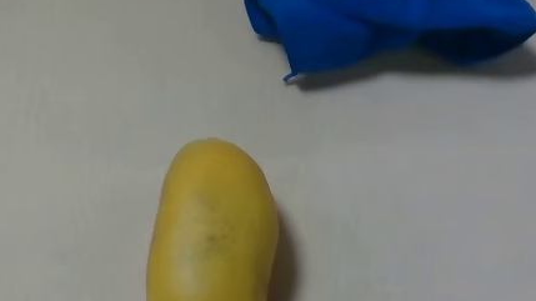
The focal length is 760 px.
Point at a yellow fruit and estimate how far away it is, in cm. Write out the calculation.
Pixel: (210, 254)
Opposite edges: (149, 250), (273, 267)
Size in the image = √((273 − 149)² + (267 − 250)²) = 125 px
Physical size ≈ 5.9 cm
Distance = focal length × physical size ÷ size in the image = 760 × 5.9 ÷ 125 = 35.9 cm
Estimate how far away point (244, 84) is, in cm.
50.3
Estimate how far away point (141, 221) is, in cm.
43.8
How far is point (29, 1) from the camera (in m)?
0.559
